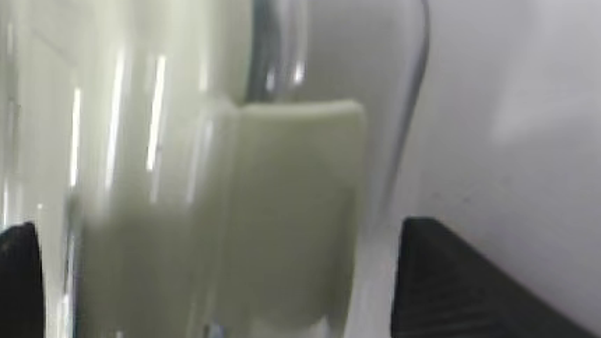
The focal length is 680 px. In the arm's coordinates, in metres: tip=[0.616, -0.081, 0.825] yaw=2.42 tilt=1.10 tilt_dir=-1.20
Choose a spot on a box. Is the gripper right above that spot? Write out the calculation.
Box: pixel (136, 90)
Going straight down, the gripper lands at: (217, 264)
Error right in the image ≈ 0.014 m (measured parallel to the ground, though from here the point appears left of the landing spot)
Error up in the image ≈ 0.030 m
Image right, in the arm's axes = (cos(yaw), sin(yaw)) = (cos(2.42), sin(2.42)) = (-0.751, 0.661)
Image up, in the arm's axes = (-sin(yaw), cos(yaw)) = (-0.661, -0.751)
Move = error right × image right + error up × image up = 0.014 × (-0.751, 0.661) + 0.030 × (-0.661, -0.751) = (-0.030, -0.013) m
New position = tip + move = (0.616, -0.081) + (-0.030, -0.013) = (0.586, -0.094) m
Length of the move = √((-0.030)² + (-0.013)²) = 0.033 m
Lined up (within 0.02 m)? 0.033 ≥ 0.02, so no
